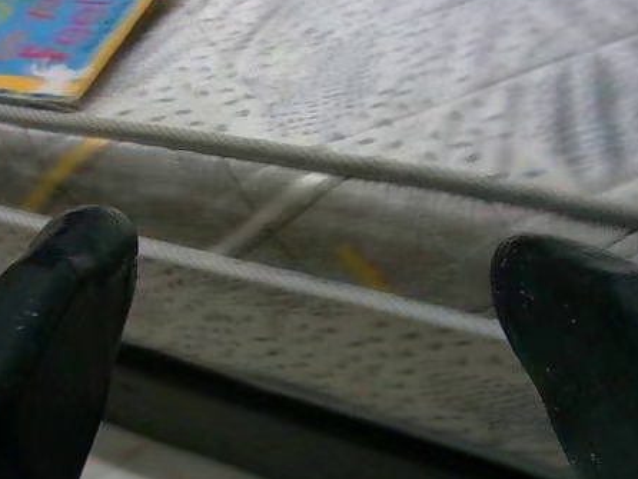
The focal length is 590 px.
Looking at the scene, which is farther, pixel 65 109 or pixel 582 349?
pixel 65 109

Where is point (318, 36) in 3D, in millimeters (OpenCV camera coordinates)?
(-1, -146, 412)

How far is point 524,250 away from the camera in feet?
0.31

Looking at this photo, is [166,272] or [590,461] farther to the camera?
[166,272]

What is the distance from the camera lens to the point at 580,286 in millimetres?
79

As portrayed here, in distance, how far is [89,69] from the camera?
390 millimetres

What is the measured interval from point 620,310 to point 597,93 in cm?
30.7

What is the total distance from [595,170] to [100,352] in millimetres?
275

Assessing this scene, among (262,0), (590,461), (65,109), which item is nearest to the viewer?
(590,461)

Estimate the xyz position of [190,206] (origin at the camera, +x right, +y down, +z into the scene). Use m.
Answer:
(-0.075, -0.019, 0.337)

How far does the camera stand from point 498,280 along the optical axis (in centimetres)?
10.3

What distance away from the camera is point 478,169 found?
11.84 inches

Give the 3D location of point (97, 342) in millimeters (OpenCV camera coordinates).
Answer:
(-30, 14, 79)

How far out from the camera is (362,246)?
309mm

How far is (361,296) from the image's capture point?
32.2 centimetres

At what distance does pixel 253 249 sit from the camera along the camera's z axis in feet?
1.10

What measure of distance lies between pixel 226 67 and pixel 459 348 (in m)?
0.23

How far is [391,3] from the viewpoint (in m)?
0.44

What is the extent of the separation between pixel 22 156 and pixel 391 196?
9.60 inches

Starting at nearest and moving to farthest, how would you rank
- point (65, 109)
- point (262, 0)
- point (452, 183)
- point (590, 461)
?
point (590, 461), point (452, 183), point (65, 109), point (262, 0)

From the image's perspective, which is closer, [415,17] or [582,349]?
[582,349]

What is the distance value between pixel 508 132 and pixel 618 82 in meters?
0.08
